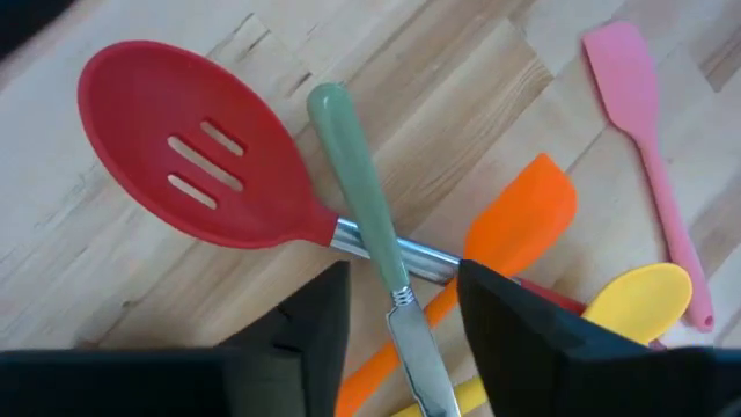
> How far apart are the fingertips and the orange spatula at pixel column 521, row 224?
(A) 0.093 m
(B) 0.132 m
(C) 0.066 m
(A) 0.093 m
> How far apart are the fingertips and the pink spatula at pixel column 621, row 61?
(A) 0.204 m
(B) 0.433 m
(A) 0.204 m
> How far apart are the fingertips and the yellow spoon at pixel column 639, row 305?
(A) 0.082 m
(B) 0.164 m
(C) 0.116 m
(B) 0.164 m
> How far apart are the fingertips and the pale-handled utensil at pixel column 332, row 115?
(A) 0.085 m
(B) 0.025 m
(C) 0.046 m
(A) 0.085 m
